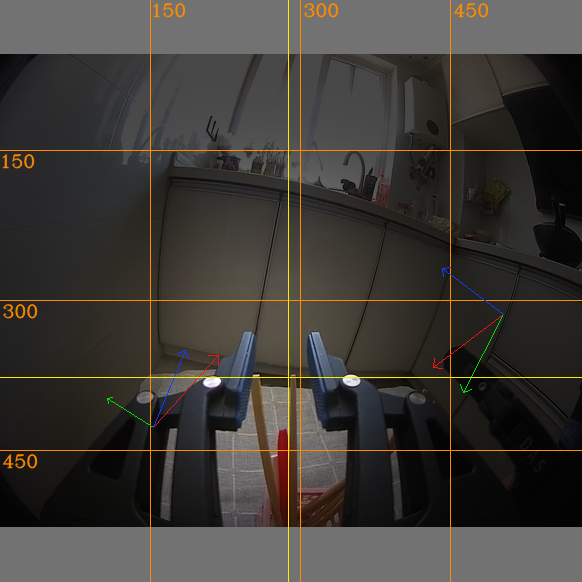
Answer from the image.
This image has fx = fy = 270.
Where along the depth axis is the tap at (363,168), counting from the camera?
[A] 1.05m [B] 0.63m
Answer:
A
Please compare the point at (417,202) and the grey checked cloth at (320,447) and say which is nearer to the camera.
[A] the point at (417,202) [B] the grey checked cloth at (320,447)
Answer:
B
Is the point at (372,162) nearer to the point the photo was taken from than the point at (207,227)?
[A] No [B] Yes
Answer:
A
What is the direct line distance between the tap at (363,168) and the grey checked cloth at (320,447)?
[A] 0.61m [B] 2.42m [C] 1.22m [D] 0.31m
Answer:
C
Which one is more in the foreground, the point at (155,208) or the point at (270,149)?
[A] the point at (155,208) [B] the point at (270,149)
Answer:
A
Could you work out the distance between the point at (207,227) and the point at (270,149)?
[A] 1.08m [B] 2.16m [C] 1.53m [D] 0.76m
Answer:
D
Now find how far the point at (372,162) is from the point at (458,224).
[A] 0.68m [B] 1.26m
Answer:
A
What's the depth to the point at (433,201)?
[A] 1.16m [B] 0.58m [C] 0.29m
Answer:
A
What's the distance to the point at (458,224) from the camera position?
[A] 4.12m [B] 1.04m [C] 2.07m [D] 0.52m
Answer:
B
